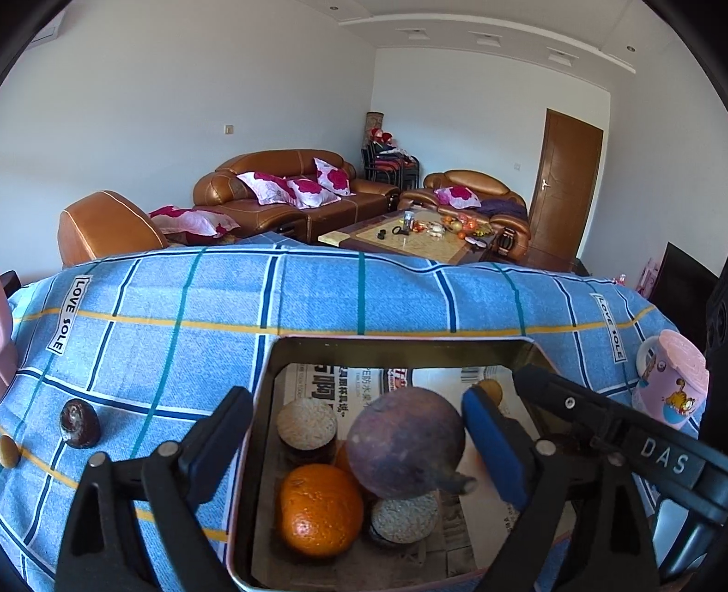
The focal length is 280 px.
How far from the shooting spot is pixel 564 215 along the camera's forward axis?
319.7 centimetres

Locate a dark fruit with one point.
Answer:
(79, 424)

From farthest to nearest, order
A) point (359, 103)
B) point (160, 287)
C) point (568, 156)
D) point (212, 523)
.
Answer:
point (359, 103)
point (568, 156)
point (160, 287)
point (212, 523)

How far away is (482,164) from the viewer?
3.450 metres

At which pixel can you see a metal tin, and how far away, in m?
(401, 341), 0.191 m

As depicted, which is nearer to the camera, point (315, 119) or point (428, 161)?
point (315, 119)

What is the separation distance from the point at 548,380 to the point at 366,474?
3.81 inches

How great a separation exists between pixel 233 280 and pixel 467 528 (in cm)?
25.4

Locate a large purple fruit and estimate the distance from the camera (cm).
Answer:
(406, 452), 8.5 cm

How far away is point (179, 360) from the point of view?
0.607 ft

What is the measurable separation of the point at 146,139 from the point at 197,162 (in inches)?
21.44

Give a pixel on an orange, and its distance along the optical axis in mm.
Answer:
(320, 509), 87 mm

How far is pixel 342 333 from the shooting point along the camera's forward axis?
22.0 centimetres

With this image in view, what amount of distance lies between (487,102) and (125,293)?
4.412 m

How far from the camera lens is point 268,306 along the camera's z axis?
0.222 metres

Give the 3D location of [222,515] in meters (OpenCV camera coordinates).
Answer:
(-0.076, 0.117, 0.103)

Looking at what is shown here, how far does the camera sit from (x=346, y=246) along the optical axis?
4.547 ft

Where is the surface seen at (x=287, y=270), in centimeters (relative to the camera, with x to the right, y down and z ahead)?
(-6.7, -2.3, 24.0)

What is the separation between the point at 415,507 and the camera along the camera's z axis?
101 mm

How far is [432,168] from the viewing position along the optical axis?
3781 mm

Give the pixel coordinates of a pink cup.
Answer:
(671, 387)

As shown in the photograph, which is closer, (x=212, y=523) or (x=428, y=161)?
(x=212, y=523)
